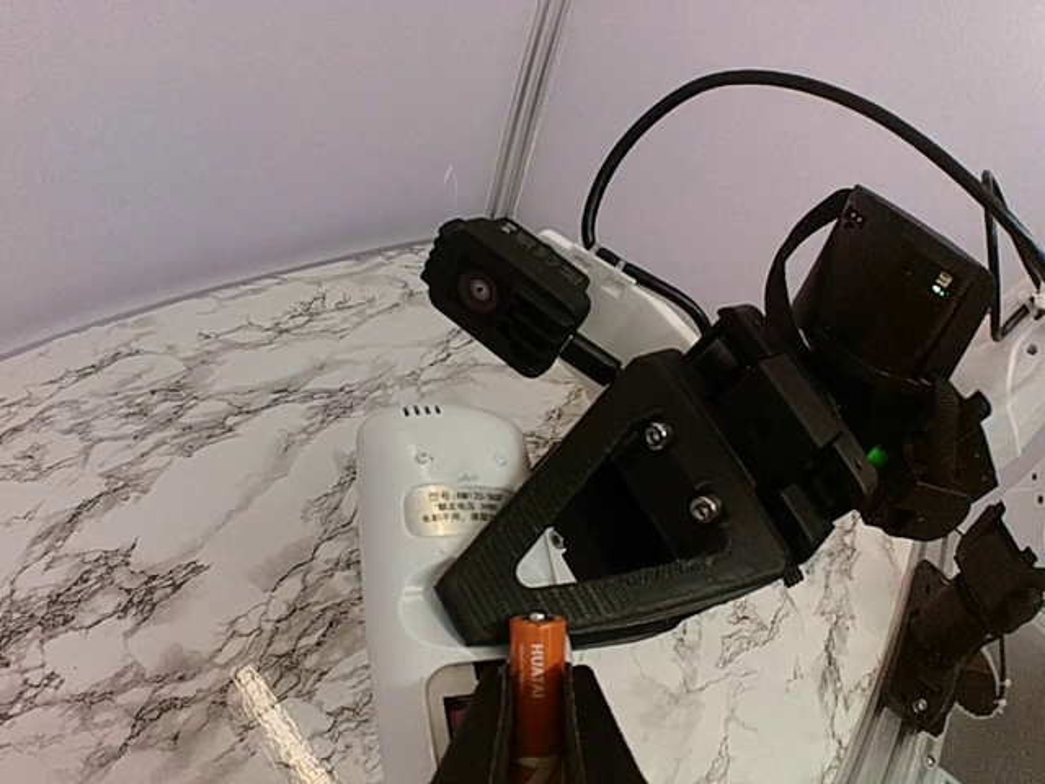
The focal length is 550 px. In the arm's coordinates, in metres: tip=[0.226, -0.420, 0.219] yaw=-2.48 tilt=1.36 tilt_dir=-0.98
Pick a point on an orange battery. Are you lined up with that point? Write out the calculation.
Orange battery: at (539, 636)
Where the gripper would land, going straight down: (538, 690)
Error right in the image ≈ -0.003 m
Error up in the image ≈ 0.006 m
Image right, in the arm's axes = (cos(yaw), sin(yaw)) = (cos(-2.48), sin(-2.48)) = (-0.789, -0.614)
Image up, in the arm's axes = (-sin(yaw), cos(yaw)) = (0.614, -0.789)
Move = error right × image right + error up × image up = -0.003 × (-0.789, -0.614) + 0.006 × (0.614, -0.789) = (0.006, -0.003) m
Goal = tip + move = (0.226, -0.420) + (0.006, -0.003) = (0.232, -0.423) m
Length of the move = √(0.006² + (-0.003)²) = 0.007 m
Lined up (within 0.02 m)? 0.007 < 0.02, so yes
